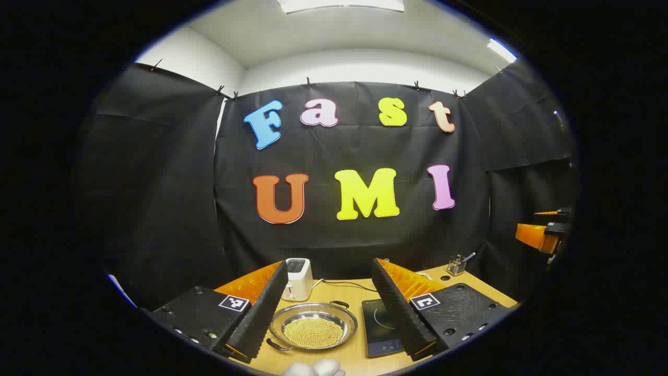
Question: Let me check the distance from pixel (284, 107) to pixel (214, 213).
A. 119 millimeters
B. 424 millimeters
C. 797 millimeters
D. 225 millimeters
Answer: C. 797 millimeters

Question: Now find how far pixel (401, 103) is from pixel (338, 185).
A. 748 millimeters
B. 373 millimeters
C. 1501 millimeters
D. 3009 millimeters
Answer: A. 748 millimeters

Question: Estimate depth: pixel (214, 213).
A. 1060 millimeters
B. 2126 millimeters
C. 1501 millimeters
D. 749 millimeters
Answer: D. 749 millimeters

